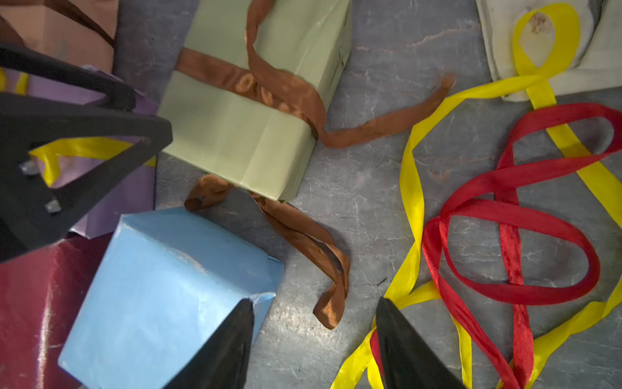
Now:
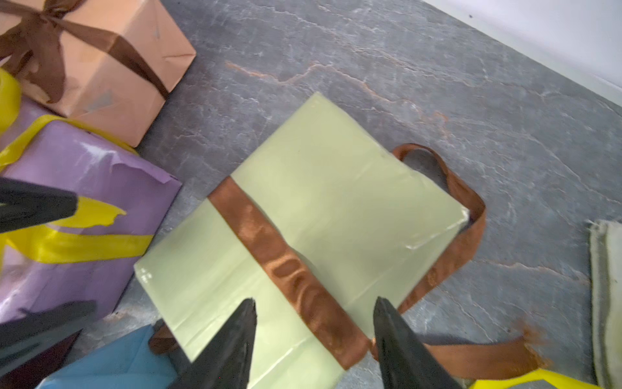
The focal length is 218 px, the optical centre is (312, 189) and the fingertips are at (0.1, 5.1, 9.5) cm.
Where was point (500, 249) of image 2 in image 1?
[411, 32]
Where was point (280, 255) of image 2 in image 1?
[240, 78]
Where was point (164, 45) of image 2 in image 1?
out of view
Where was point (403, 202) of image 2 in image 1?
out of view
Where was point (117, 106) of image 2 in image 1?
[76, 55]
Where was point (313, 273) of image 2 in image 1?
[260, 74]
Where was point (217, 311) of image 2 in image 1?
[219, 131]
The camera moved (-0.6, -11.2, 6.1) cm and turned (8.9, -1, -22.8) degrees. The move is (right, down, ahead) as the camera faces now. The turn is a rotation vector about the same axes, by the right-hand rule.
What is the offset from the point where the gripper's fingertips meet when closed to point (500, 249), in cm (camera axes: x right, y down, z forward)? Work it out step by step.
Same point in image 1: (411, 32)
Lens distortion: small, but non-square pixels can throw off triangulation
Depth by eye ≈ 18.5 cm
Right of the camera ≈ 16.0 cm
Down from the camera ≈ 4.8 cm
Offset = (right, down, depth) − fingertips = (16.0, 4.8, 18.5) − (0.1, 5.1, 9.5) = (15.9, -0.3, 9.0) cm
Is that point where the fingertips would close? no
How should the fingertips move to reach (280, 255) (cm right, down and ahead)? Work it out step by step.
Same point in image 1: (240, 78)
Lens distortion: small, but non-square pixels can throw off triangulation
Depth by eye ≈ 13.5 cm
Right of the camera ≈ -2.0 cm
Down from the camera ≈ 3.9 cm
Offset = (right, down, depth) − fingertips = (-2.0, 3.9, 13.5) − (0.1, 5.1, 9.5) = (-2.1, -1.2, 4.0) cm
Is that point where the fingertips would close? no
